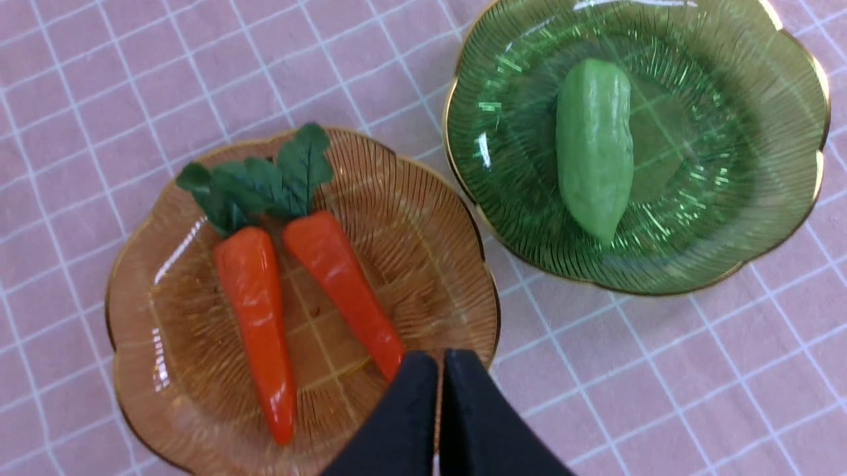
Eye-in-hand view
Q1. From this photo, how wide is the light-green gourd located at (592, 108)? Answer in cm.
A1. The light-green gourd located at (592, 108): about 4.8 cm.

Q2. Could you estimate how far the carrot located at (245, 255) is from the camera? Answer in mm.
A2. That's 381 mm.

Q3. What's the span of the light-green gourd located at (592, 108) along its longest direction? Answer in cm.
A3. My estimate is 12.1 cm.

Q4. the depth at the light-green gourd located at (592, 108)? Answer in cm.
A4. Roughly 38.7 cm.

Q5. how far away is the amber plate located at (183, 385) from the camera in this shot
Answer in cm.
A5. The depth is 39.7 cm.

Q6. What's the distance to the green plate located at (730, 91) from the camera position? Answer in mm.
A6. Somewhere near 429 mm.

